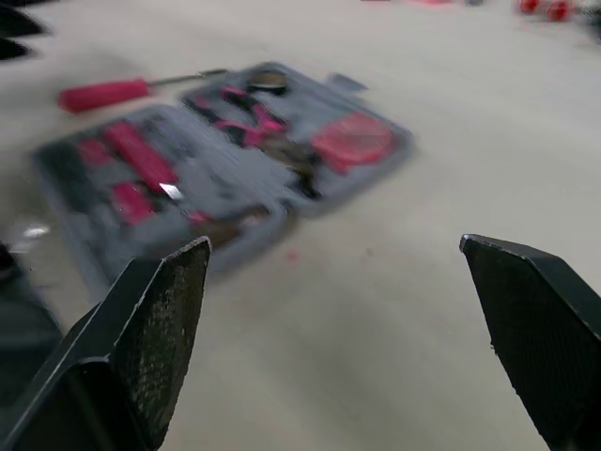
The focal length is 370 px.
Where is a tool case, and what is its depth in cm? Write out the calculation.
Pixel: (223, 178)
Edge pixels: (64, 235), (377, 114)
Span in pixels = √((377 - 64)² + (235 - 114)²) = 336 px
True span ≈ 25.2 cm
Distance = focal length · true span / span in pixels = 370 · 25.2 / 336 = 27.8 cm
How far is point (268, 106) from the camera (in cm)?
32.6
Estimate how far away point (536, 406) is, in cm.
7.1
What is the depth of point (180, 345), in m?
0.08
